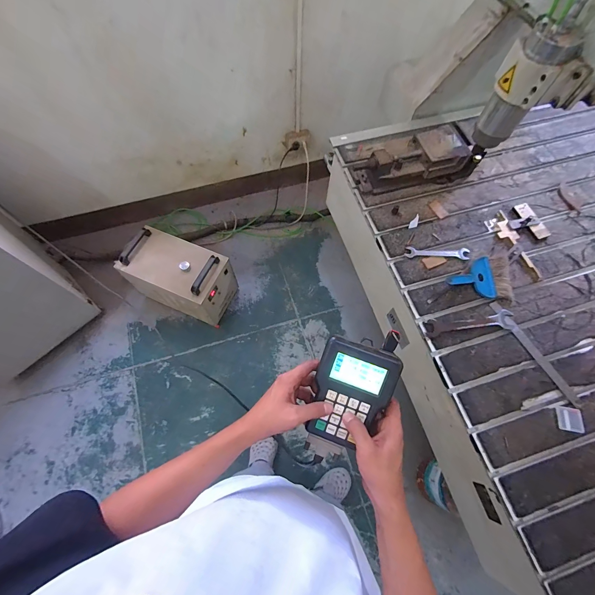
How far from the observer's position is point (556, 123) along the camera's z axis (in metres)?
1.18

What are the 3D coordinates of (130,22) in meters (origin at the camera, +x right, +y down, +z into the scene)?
(-0.630, -1.025, 1.137)

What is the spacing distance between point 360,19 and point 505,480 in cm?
173.3

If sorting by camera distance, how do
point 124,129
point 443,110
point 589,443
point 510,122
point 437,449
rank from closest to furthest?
point 589,443 → point 510,122 → point 437,449 → point 443,110 → point 124,129

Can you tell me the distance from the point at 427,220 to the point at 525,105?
1.114 ft

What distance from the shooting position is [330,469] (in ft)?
4.23

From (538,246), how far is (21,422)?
7.459 ft

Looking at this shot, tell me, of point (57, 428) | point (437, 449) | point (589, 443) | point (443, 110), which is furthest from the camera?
point (57, 428)

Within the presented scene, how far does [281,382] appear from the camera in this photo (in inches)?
16.39

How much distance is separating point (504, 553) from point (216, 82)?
193.3 cm

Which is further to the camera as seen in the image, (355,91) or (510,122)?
(355,91)

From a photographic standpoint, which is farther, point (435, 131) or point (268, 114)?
point (268, 114)

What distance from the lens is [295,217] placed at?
6.130 feet

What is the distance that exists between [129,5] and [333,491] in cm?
202.5

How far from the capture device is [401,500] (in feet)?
1.17

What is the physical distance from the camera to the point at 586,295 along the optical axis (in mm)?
873

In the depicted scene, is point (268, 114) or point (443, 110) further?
point (268, 114)

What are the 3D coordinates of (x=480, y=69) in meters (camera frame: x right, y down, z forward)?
(0.640, -0.796, 1.086)

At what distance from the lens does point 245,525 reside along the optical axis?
309 millimetres

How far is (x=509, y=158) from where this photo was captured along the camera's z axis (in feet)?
3.61

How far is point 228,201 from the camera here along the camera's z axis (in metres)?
1.91

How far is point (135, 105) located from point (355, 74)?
1.07 m

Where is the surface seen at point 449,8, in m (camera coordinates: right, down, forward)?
(0.639, -1.221, 1.323)
